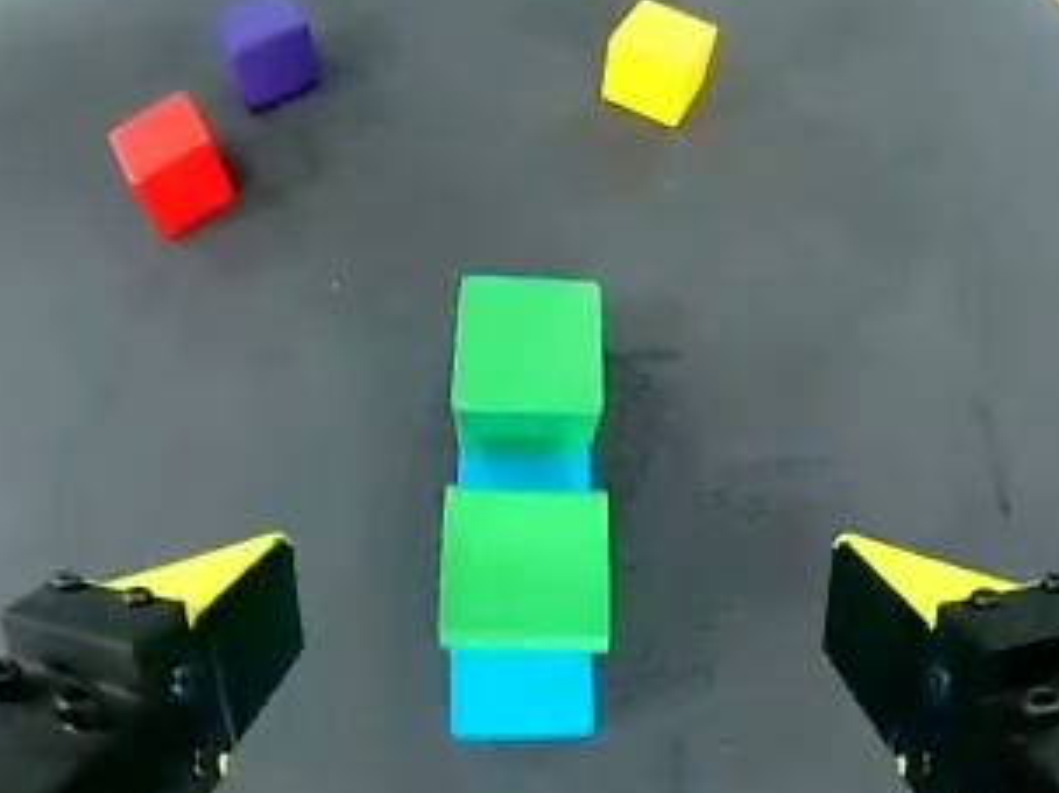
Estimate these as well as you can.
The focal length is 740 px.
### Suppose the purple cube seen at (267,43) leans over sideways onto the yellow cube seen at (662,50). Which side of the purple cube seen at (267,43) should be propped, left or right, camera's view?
Right

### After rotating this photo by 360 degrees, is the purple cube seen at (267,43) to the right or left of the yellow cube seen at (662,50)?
Left

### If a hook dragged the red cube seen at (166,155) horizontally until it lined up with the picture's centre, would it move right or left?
Right

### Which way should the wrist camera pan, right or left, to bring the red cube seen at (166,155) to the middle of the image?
Left

